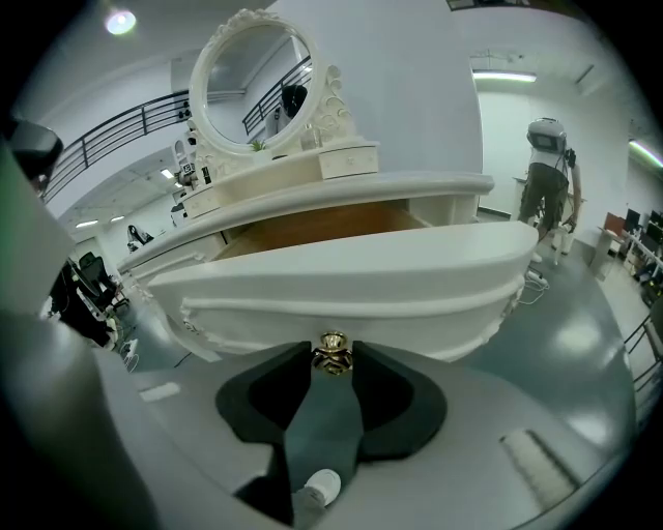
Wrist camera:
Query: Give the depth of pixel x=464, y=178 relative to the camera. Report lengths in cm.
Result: It's 17.1 cm away.
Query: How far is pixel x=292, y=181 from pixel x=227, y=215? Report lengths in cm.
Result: approx 36.5 cm
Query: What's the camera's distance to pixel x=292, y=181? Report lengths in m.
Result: Estimated at 0.502 m.
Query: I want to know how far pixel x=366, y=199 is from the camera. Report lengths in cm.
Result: 18.4 cm, roughly.
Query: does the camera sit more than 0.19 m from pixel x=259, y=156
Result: yes
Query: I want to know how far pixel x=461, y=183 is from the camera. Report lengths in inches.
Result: That's 6.8 in.
